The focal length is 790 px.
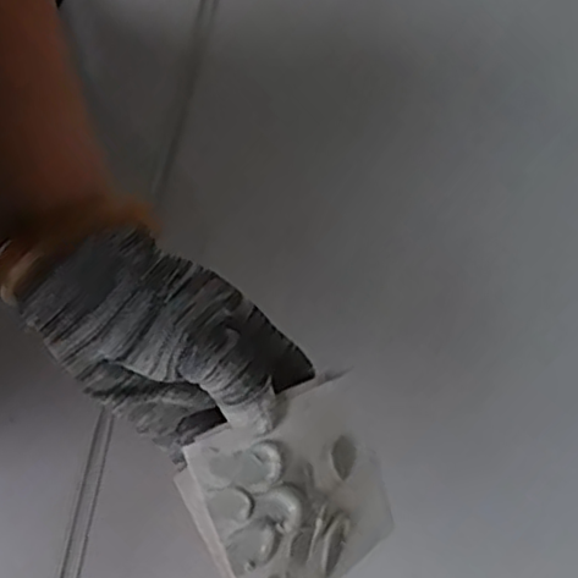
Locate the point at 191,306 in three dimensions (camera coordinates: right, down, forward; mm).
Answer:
(-38, 7, 302)

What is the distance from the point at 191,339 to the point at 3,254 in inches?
3.49

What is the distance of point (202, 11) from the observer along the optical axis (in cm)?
68.9

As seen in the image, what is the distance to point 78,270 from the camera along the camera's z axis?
0.30m

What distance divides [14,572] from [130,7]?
0.48 meters

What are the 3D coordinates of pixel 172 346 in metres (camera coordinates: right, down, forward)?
(-0.044, 0.022, 0.296)

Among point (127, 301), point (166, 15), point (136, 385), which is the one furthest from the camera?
point (166, 15)

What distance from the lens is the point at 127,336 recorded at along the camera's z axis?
297 millimetres

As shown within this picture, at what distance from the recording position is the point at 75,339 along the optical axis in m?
0.31

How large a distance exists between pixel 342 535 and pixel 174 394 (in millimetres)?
95

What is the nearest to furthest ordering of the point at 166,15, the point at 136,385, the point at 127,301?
the point at 127,301, the point at 136,385, the point at 166,15

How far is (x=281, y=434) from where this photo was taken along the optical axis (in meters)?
0.33

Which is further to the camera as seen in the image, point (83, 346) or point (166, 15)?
point (166, 15)

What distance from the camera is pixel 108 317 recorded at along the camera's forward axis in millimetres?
295

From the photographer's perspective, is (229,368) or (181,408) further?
(181,408)

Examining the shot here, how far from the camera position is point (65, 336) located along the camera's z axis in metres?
0.31

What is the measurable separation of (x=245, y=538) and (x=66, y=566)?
0.26 m

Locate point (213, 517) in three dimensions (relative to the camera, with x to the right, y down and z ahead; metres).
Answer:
(-0.030, 0.090, 0.314)

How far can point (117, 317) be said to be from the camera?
0.29 metres

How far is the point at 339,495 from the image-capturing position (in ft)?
1.12

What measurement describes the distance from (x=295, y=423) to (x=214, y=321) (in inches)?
2.38

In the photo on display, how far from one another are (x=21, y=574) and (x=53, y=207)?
31.1 centimetres
